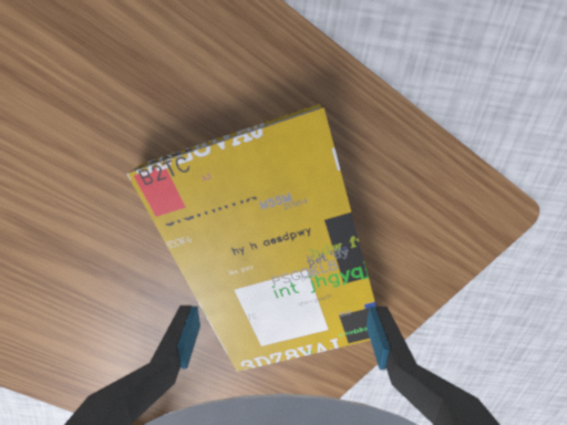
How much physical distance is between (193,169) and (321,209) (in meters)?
0.086

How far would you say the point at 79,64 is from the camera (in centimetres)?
19.4

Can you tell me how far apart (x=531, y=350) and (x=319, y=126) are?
0.964 ft

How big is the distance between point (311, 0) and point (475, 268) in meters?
0.228

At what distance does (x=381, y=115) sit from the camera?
208mm

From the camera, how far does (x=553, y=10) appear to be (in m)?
0.184

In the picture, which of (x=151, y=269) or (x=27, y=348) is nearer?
(x=151, y=269)

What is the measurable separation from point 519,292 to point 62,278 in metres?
0.376

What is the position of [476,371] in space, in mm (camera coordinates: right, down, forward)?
(185, 152, 309)

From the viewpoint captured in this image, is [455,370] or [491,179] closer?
[491,179]

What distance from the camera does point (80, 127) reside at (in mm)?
210

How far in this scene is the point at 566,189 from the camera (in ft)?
0.758

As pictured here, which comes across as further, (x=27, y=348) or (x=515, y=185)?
(x=27, y=348)

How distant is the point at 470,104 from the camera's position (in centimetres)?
20.6

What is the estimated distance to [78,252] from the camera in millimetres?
250

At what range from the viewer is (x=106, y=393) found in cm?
8.5

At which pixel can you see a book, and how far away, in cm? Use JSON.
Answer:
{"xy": [264, 238], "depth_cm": 22.1}

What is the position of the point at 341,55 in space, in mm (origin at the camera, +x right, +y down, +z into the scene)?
(35, -94, 193)
